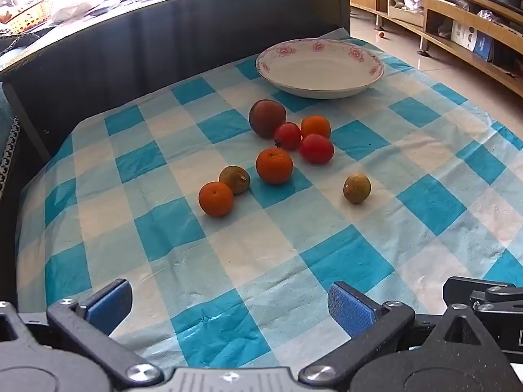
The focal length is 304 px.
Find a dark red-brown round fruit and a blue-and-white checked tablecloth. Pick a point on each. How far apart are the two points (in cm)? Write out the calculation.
Dark red-brown round fruit: at (267, 118), depth ~ 31.2 cm
Blue-and-white checked tablecloth: at (228, 256), depth ~ 24.2 cm
Gap across the image ~ 14.1 cm
Depth gap = 31.2 - 24.2 = 7.0 cm
Distance = sqrt(gap across the image**2 + depth gap**2) = sqrt(14.1**2 + 7.0**2) = 15.7 cm
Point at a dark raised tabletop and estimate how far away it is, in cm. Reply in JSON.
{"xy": [167, 36], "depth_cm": 40.6}
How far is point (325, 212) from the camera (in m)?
0.26
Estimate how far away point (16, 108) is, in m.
0.40
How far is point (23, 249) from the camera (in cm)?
30.1
